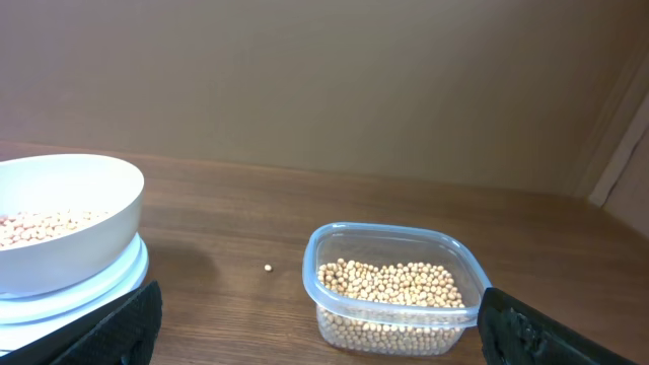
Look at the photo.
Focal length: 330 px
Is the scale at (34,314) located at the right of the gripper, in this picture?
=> no
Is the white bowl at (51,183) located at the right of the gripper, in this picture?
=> no
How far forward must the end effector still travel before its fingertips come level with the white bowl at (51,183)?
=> That'd be 24.0 centimetres.
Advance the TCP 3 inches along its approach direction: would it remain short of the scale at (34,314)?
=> yes
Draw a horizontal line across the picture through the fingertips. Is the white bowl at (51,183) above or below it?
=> In the picture, the white bowl at (51,183) is above the fingertips.
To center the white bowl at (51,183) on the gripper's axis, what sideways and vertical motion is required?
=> Move 28.8 centimetres left and 7.3 centimetres down.
